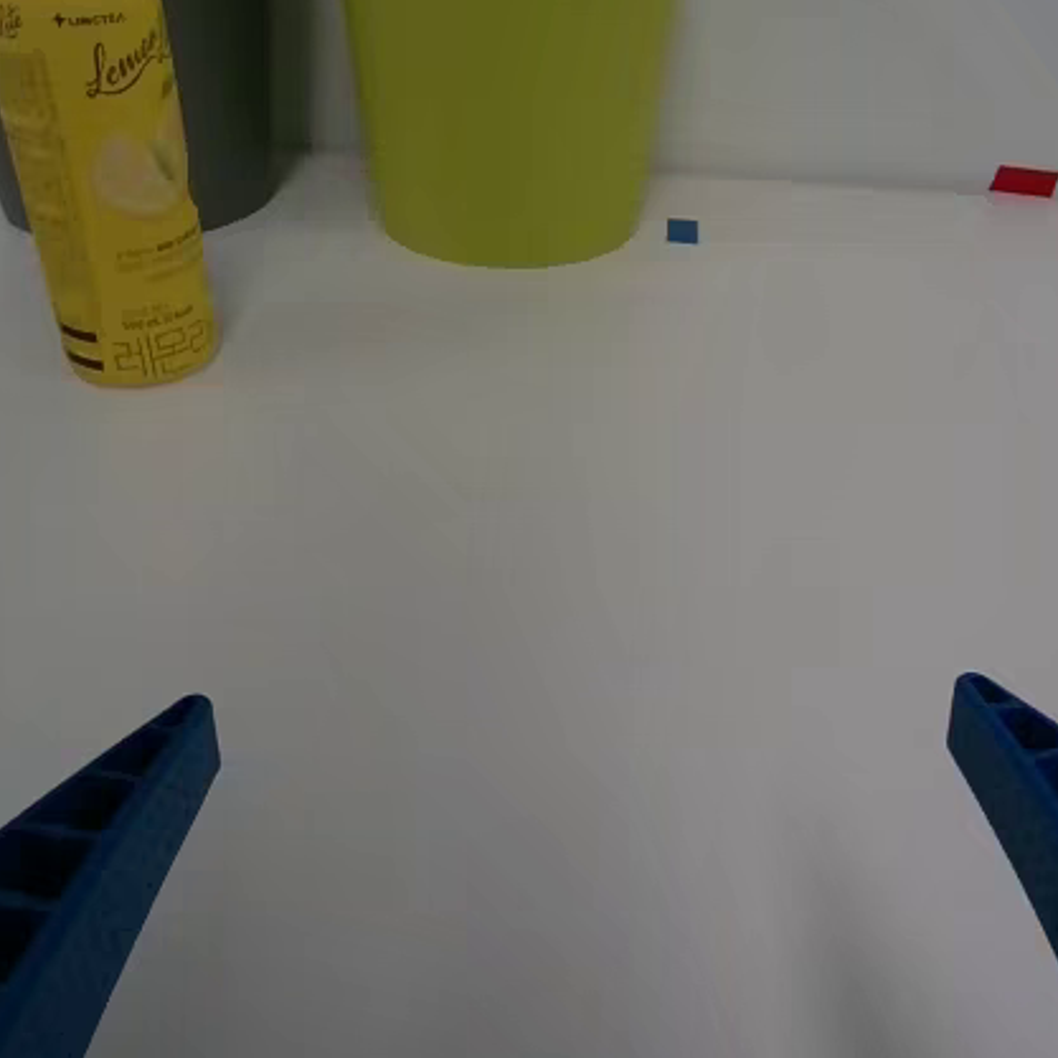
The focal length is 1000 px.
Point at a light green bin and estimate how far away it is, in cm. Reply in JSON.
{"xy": [511, 3], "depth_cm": 46.0}
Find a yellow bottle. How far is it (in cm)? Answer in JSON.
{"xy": [79, 54], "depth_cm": 34.9}
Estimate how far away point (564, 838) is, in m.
0.26
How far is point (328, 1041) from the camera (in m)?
0.21
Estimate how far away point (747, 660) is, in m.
0.31
